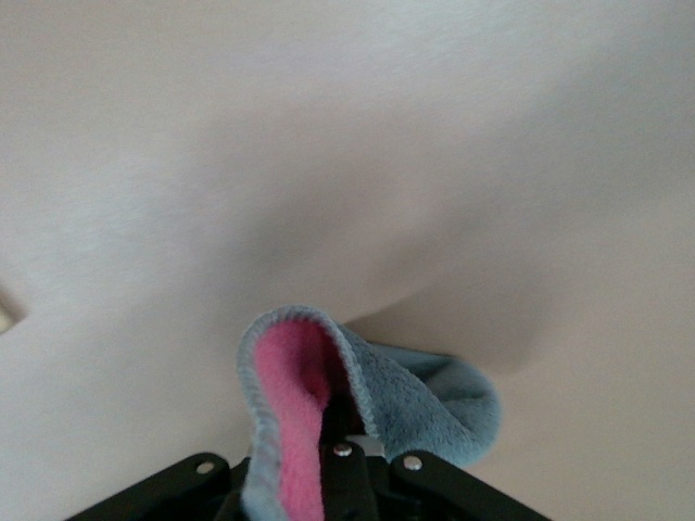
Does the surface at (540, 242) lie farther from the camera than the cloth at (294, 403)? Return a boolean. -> True
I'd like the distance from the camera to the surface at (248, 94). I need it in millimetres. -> 209
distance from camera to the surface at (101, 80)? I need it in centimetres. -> 20.9
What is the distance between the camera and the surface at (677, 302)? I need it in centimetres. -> 24.4
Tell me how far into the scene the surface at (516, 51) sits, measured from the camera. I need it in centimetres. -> 19.8
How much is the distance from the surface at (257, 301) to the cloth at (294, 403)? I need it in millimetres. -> 139
